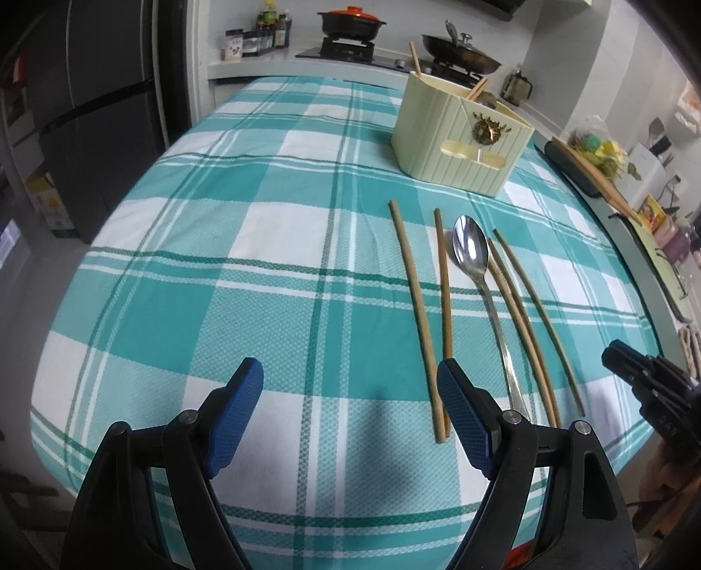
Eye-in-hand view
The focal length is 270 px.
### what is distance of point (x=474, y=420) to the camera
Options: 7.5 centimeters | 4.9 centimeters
7.5 centimeters

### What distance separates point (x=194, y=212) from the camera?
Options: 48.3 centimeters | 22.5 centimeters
22.5 centimeters

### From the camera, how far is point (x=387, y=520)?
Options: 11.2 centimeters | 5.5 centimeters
11.2 centimeters

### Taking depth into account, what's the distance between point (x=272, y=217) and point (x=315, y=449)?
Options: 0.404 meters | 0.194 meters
0.194 meters

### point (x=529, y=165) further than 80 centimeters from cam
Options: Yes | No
No

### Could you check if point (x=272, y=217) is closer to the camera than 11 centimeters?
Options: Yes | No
No

